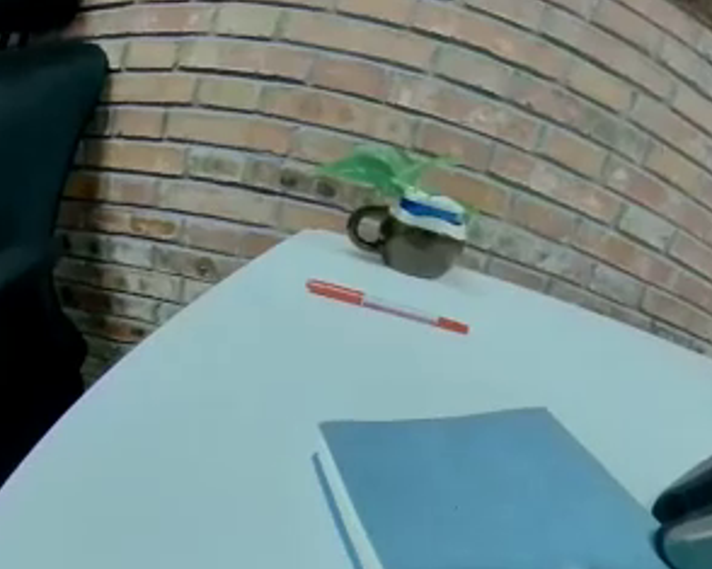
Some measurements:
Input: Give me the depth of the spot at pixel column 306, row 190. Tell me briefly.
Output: Somewhere near 25.8 inches.
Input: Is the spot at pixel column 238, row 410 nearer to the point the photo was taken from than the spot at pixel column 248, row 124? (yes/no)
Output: Yes.
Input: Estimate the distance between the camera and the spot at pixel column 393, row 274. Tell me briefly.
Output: 16.5 inches.
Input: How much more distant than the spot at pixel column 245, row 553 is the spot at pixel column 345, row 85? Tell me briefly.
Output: Around 19.4 inches, I think.
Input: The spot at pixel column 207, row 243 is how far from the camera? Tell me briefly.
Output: The depth is 28.2 inches.
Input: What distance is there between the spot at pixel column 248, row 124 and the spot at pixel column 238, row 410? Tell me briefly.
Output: Around 22.7 inches, point to point.
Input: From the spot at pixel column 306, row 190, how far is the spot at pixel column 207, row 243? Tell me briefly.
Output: Approximately 8.2 inches.
